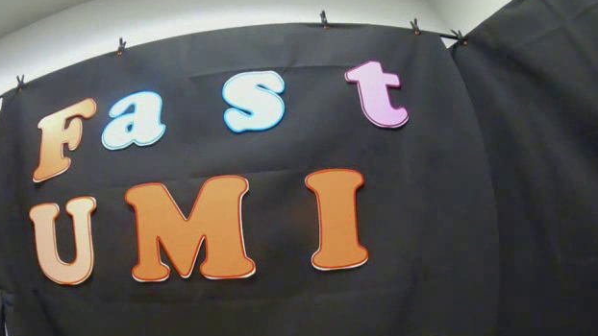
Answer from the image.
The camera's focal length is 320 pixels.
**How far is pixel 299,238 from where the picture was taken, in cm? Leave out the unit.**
79.7

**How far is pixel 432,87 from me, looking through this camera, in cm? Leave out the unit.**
99.9

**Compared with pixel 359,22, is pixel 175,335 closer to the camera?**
yes

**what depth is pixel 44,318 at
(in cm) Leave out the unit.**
64.9

